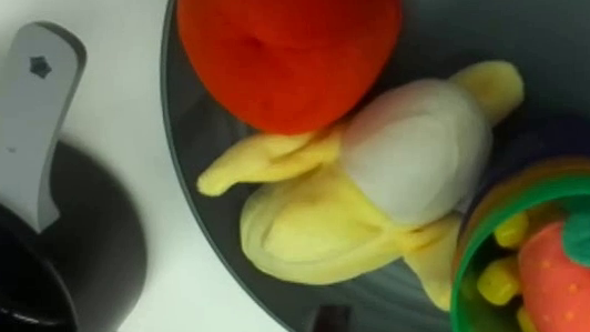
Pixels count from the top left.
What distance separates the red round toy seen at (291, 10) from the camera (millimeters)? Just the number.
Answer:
259
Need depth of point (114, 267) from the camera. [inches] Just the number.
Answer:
14.3
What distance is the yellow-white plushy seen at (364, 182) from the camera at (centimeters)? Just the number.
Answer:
28.2
